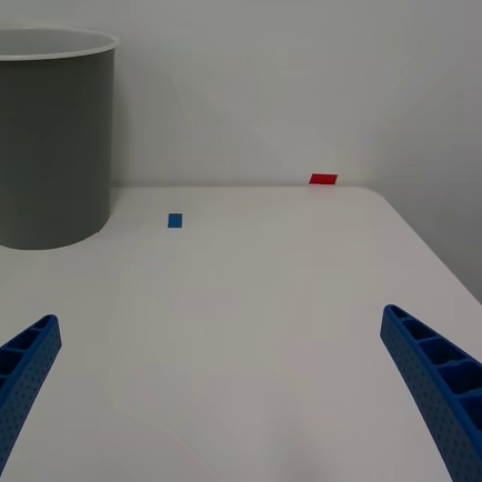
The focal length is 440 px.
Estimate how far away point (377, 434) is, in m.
0.333
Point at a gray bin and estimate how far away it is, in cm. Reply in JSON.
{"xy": [38, 139], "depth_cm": 45.1}
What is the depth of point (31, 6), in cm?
55.5
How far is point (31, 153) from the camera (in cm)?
45.7
